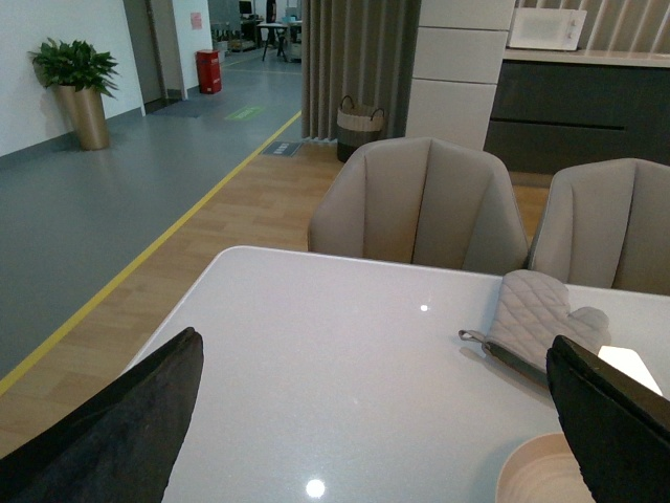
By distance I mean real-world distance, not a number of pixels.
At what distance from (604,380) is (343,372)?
50.2 cm

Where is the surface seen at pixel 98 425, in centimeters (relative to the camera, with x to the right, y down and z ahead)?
(-3.8, 2.7, 6.7)

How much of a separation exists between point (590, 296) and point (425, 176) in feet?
1.232

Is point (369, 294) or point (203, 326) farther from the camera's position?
point (369, 294)

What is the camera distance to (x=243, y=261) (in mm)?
822

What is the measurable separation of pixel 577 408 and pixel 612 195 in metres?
0.853

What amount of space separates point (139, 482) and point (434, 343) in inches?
22.95

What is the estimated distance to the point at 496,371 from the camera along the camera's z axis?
57.0 centimetres

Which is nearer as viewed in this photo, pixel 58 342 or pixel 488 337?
pixel 488 337

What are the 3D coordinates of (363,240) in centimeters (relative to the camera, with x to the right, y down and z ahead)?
(6.2, -3.6, 89.6)

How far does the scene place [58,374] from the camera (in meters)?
1.425

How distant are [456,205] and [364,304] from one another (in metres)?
0.289

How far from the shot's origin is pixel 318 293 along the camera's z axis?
2.420 ft

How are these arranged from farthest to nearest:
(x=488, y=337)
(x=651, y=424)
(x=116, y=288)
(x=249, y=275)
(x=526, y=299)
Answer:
(x=116, y=288) > (x=249, y=275) > (x=526, y=299) > (x=488, y=337) > (x=651, y=424)

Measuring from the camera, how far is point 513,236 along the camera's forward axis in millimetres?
793

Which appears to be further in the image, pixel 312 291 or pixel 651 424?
pixel 312 291

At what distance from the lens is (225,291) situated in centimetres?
72.5

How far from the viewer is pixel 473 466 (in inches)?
17.51

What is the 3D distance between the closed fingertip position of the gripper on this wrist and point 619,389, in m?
0.051

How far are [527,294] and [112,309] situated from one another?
1.623 m

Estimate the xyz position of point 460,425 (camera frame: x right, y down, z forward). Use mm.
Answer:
(148, 199, 491)

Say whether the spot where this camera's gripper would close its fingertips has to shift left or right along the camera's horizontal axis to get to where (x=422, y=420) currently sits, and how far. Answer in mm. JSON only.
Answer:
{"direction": "right", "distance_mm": 96}

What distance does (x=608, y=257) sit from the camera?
0.814 metres

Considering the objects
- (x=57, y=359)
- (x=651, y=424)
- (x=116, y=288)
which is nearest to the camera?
(x=651, y=424)

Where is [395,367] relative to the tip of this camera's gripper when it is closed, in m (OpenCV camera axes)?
(0.074, 0.130, 0.474)

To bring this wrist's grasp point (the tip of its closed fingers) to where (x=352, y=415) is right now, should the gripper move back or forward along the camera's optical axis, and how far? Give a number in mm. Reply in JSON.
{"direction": "forward", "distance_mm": 401}

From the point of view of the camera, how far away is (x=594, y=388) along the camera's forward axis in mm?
82
